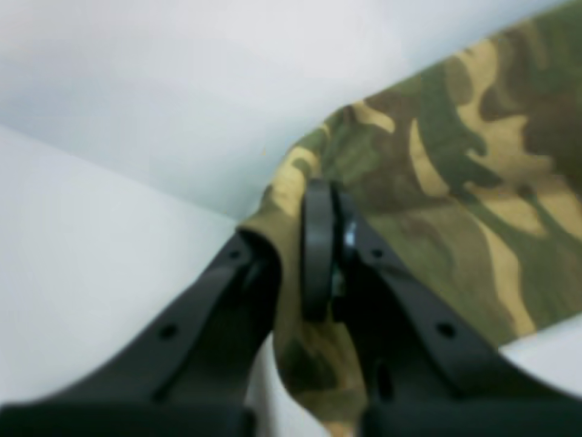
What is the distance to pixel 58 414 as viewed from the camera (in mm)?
41

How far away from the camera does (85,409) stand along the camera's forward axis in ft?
0.134

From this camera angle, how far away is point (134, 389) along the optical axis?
0.053 meters

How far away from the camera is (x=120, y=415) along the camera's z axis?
0.133ft

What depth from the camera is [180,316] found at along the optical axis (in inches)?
2.68

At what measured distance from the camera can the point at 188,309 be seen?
70mm

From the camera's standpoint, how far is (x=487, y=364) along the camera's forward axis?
53 millimetres
